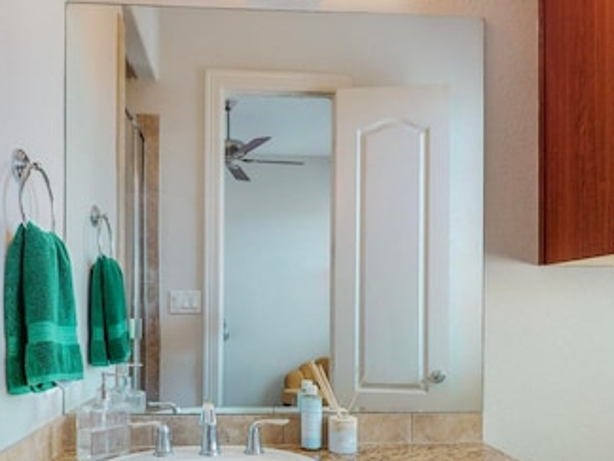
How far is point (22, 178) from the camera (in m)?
1.212
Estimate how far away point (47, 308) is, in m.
1.125
